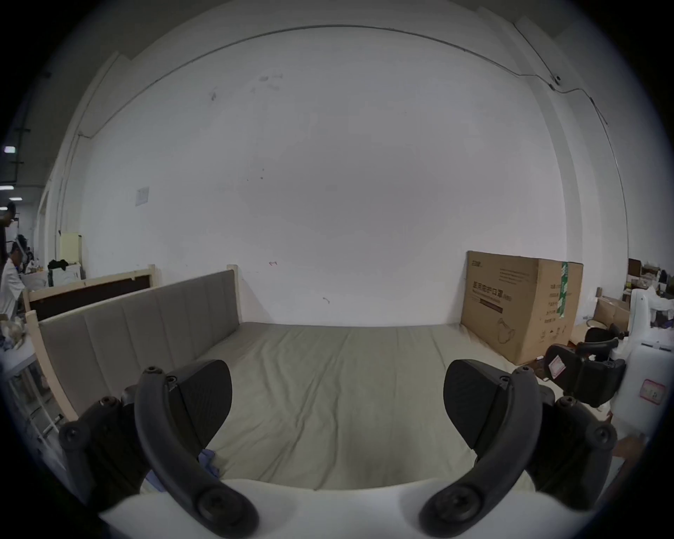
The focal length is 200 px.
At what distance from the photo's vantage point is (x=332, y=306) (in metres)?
1.207

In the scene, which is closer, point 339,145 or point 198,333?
point 198,333

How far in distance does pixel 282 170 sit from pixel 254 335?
1.004 meters

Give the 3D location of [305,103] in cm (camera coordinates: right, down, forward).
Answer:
(-22.1, -115.0, 104.7)

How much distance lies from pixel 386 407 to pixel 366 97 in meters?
1.703

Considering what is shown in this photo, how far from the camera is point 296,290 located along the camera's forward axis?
1.203 meters

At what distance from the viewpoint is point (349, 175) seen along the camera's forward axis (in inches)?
43.79

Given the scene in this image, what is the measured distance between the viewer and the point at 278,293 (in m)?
1.208

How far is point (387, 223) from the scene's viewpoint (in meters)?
1.141

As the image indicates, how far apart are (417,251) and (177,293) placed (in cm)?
127.4

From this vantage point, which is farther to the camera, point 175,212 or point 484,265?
point 175,212

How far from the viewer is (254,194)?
113.8 cm

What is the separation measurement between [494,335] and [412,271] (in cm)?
62.2

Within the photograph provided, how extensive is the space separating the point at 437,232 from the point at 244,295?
130.3 cm

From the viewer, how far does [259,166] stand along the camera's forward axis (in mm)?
1114

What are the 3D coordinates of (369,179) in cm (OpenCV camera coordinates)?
(19.3, -54.7, 111.1)

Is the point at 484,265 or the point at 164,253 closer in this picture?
the point at 484,265

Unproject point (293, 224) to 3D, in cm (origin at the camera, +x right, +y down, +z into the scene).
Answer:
(-26.4, -27.4, 115.7)

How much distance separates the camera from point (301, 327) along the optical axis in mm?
1179

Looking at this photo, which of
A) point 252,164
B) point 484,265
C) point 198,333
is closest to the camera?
point 198,333

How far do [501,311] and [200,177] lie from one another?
2061 mm

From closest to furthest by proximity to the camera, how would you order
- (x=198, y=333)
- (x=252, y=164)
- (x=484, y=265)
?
1. (x=198, y=333)
2. (x=484, y=265)
3. (x=252, y=164)

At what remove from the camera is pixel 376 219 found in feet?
3.742
